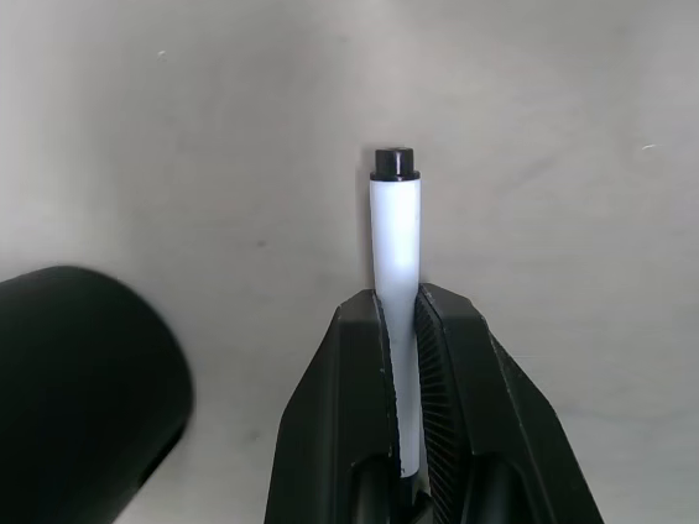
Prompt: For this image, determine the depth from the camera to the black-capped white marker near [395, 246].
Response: 3.5 inches

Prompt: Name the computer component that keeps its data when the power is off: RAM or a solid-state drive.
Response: A solid-state drive

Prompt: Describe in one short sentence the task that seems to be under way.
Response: The gripper seems to be picking up or holding a slim, pen-like object over a plain surface.

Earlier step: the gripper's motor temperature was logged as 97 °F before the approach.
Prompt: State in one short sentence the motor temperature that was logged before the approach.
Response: The logged motor temperature was 97 °F.

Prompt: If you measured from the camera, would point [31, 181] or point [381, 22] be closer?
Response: point [381, 22]

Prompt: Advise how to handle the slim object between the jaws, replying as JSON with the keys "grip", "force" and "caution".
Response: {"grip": "hold it by the sides of its barrel", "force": "gentle but firm", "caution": "avoid twisting it or letting it slip out of the jaws"}

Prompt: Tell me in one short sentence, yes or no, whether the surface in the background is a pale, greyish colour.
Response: Yes, the background surface is a pale grey.

